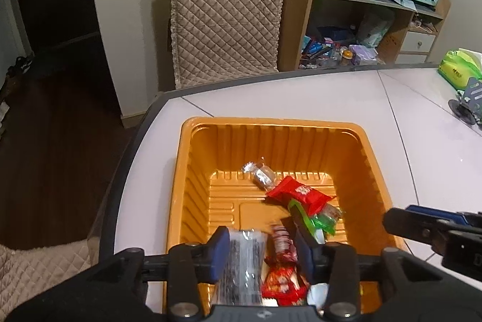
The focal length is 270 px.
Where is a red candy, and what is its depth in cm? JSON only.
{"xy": [289, 188], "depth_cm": 30.2}
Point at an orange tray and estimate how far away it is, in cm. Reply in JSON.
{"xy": [332, 157], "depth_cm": 33.4}
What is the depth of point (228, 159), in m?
0.322
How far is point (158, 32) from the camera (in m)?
1.052
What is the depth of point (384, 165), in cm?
37.7
